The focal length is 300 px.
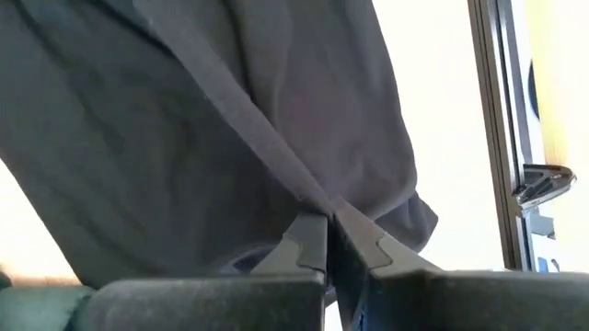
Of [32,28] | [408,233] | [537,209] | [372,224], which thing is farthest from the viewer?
[537,209]

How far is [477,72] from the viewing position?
298 millimetres

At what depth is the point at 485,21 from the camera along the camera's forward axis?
28.5 centimetres

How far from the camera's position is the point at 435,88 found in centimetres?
28.4

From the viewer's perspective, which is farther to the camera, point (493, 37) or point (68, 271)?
point (493, 37)

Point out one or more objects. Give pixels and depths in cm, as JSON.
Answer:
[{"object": "black cloth", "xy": [317, 204], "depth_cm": 9.6}]

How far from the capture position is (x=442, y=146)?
0.957 feet

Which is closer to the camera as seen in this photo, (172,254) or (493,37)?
(172,254)

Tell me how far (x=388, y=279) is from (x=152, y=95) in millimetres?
193

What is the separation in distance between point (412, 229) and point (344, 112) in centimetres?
11.5

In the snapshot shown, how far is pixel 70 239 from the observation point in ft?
0.625

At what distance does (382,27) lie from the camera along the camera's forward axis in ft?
0.854

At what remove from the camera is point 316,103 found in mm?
222

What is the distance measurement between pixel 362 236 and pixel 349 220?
11 mm

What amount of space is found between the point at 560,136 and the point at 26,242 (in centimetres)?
49.2

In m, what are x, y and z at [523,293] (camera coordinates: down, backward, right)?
(0.015, -0.034, 0.026)

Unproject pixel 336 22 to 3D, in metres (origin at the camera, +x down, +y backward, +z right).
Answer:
(-0.108, -0.223, 0.031)

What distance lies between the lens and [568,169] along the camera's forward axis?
32.1cm
